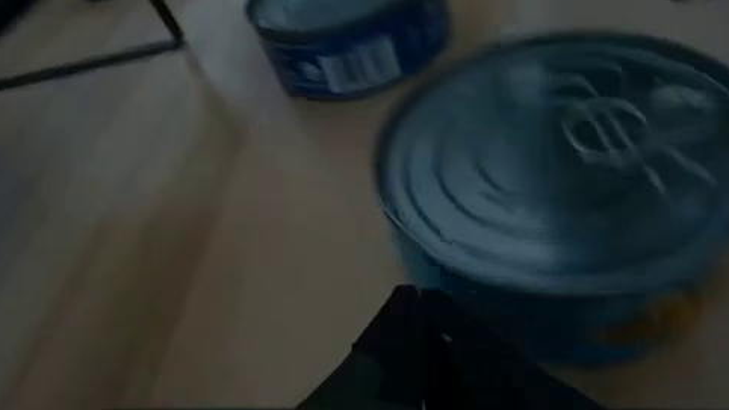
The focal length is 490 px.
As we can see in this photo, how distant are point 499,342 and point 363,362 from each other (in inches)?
0.90

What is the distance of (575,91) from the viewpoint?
0.413 ft

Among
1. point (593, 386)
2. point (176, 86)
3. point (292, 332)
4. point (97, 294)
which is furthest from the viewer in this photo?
point (176, 86)

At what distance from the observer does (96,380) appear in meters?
0.145

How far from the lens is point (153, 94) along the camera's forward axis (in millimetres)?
256

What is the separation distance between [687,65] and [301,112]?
0.450 feet

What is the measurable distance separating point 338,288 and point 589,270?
70 millimetres

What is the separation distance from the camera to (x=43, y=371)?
6.01 inches

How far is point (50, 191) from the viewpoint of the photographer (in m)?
0.220

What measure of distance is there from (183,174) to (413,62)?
10.2cm

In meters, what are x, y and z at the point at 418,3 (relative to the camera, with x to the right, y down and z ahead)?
(0.020, -0.076, 0.187)

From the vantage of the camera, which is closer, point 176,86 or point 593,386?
point 593,386

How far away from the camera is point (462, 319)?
0.086m

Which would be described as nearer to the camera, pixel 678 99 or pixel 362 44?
pixel 678 99

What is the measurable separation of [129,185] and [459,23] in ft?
0.517

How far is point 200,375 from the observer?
135 millimetres

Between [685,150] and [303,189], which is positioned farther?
[303,189]

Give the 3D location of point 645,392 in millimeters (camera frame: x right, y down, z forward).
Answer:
(60, 40, 99)

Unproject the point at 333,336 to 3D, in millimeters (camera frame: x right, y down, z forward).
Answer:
(-8, 35, 131)

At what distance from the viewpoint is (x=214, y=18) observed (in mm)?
302

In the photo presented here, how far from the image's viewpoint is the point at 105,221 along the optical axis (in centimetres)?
19.3

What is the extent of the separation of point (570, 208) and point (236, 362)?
0.313 feet

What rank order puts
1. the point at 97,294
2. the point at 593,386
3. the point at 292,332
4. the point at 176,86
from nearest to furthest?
the point at 593,386
the point at 292,332
the point at 97,294
the point at 176,86
